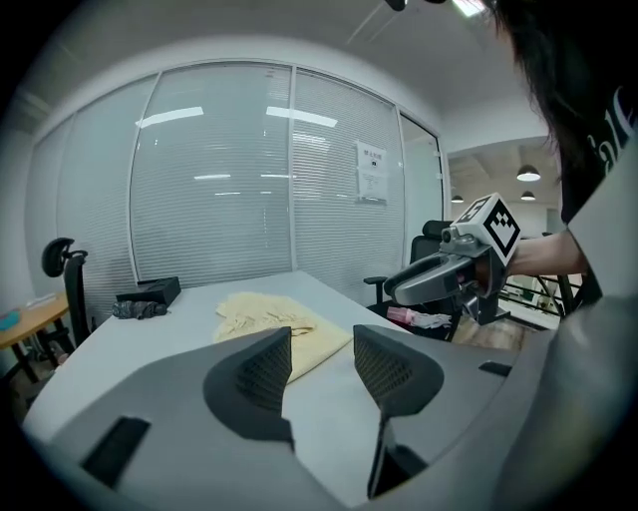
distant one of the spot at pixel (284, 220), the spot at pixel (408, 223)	the spot at pixel (408, 223)
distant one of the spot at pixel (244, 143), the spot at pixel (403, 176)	the spot at pixel (403, 176)
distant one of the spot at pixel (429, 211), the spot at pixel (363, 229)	the spot at pixel (429, 211)
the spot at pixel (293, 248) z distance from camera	0.96m
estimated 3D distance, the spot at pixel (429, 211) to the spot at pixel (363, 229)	1.08m
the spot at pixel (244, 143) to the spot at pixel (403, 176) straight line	1.36m
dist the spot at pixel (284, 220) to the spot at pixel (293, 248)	0.19m
